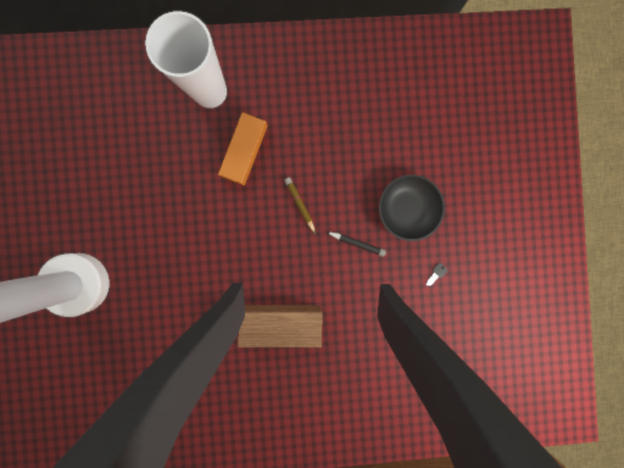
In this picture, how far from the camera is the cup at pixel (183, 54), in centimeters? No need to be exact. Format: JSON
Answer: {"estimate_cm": 37}
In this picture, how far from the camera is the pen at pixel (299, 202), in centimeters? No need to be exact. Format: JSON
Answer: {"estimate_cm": 42}
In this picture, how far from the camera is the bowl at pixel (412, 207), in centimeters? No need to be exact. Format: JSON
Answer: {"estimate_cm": 43}
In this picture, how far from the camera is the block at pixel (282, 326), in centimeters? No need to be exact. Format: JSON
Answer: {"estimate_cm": 39}
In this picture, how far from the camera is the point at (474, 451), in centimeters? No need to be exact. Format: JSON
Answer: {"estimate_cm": 7}
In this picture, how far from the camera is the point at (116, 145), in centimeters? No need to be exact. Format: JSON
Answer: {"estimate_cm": 42}
